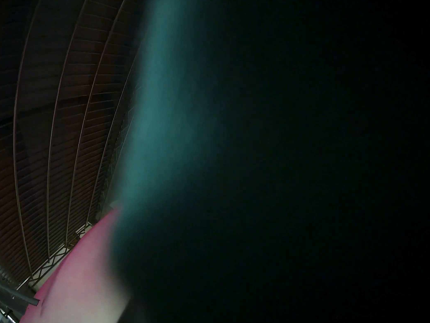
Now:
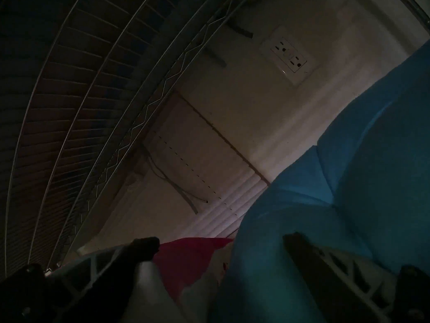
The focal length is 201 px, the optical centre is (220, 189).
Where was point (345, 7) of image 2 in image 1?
out of view
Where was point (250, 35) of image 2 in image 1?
out of view
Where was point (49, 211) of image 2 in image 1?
[79, 151]
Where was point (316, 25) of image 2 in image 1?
out of view
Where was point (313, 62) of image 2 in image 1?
out of view
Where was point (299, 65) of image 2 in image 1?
out of view
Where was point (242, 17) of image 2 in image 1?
out of view
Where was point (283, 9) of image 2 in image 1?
out of view
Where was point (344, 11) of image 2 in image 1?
out of view
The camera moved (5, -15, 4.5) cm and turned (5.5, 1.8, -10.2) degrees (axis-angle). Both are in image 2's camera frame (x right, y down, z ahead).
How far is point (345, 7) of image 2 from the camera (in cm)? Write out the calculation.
Match in image 1: out of view, so can't triangulate
Depth ≈ 31.8 cm
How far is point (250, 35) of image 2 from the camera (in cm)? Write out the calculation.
Match in image 1: out of view, so can't triangulate
Depth ≈ 37.4 cm
